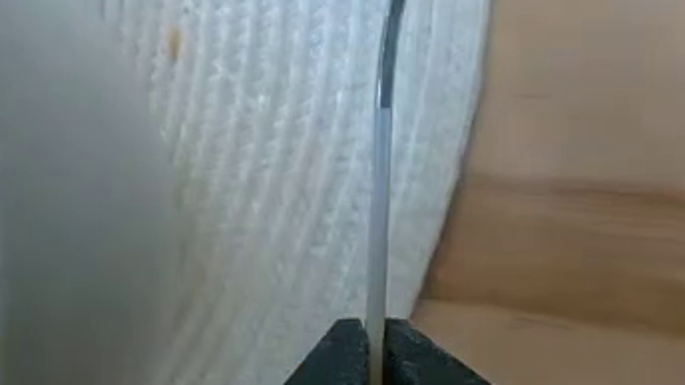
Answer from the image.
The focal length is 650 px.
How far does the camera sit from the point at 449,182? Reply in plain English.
Estimated at 110 mm.
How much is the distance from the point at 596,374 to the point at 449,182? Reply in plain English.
approx 40 mm
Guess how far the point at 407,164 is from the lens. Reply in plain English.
I'd estimate 113 mm.
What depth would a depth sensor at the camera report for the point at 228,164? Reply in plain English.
The point at 228,164 sits about 124 mm away.
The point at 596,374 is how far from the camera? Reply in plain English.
Depth: 101 mm.
